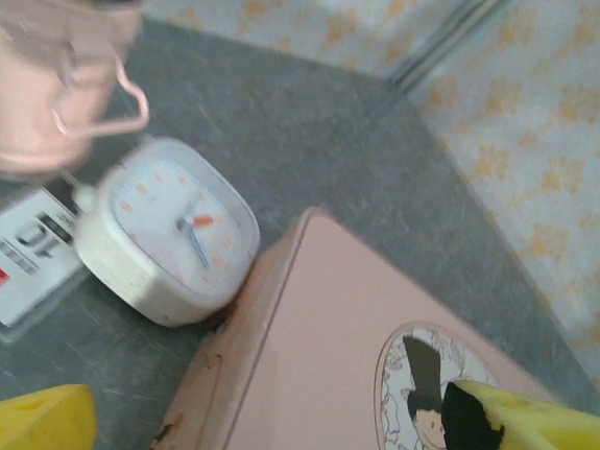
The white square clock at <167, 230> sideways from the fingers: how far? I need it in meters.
0.053 meters left
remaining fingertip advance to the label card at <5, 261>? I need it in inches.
3.9 inches
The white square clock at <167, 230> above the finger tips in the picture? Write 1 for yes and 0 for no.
1
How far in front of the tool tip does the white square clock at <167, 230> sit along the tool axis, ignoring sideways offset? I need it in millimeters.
132 millimeters
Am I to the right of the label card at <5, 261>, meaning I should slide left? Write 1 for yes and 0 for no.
1
